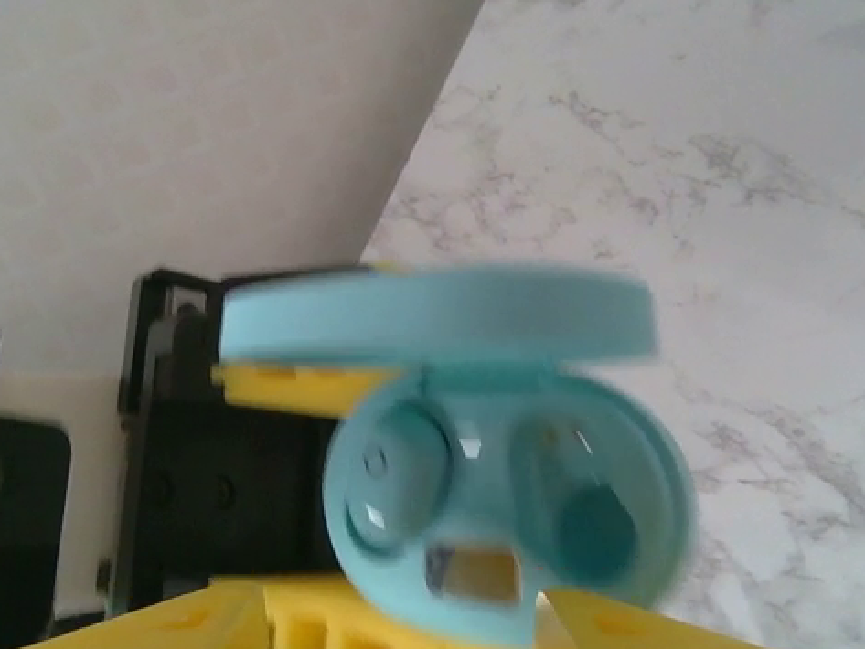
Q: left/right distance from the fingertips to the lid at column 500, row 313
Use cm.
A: Right by 1.0 centimeters
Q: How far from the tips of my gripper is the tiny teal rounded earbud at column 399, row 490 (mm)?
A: About 20 millimeters
